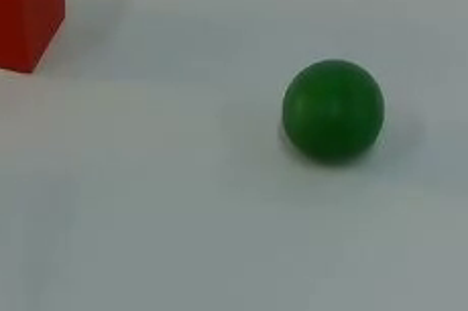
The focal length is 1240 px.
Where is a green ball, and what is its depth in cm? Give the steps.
Location: (334, 108)
Opposite edges: (333, 59), (333, 163)
Span in pixels = 163 - 59 = 104 px
Physical span ≈ 4.3 cm
Distance from the camera = focal length × physical span / span in pixels = 1240 × 4.3 / 104 = 51.3 cm
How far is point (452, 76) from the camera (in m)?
0.57
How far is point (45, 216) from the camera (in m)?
0.52
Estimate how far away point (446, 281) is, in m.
0.49
